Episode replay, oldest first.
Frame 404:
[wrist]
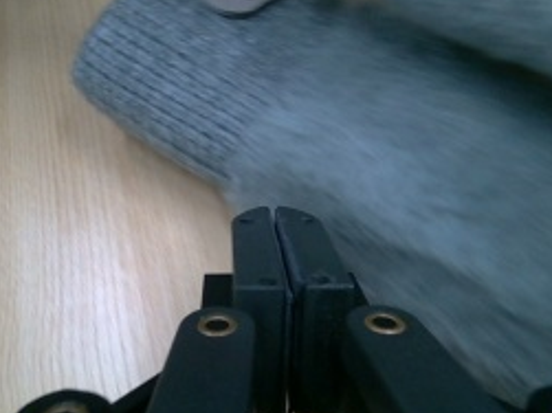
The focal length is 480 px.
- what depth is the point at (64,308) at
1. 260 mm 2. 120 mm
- 2
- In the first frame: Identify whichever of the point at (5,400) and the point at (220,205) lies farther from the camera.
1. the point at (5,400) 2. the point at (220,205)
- 2
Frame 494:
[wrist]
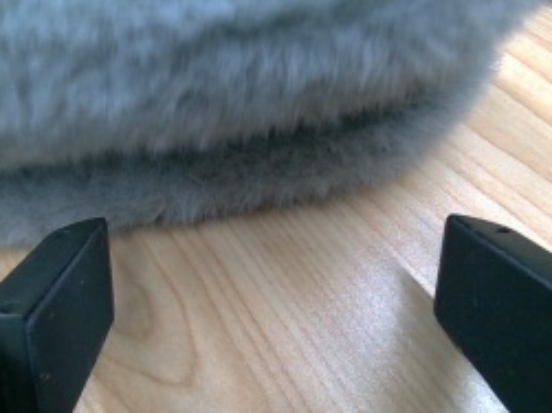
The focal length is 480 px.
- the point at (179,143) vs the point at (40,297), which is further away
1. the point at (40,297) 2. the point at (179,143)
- 2
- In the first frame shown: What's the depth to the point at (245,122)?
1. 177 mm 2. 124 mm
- 2
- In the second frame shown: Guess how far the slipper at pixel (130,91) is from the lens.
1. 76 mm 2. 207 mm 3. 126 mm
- 1
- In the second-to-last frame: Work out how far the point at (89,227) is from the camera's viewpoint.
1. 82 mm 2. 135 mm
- 2
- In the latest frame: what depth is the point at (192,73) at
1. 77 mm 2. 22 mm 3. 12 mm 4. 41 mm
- 1
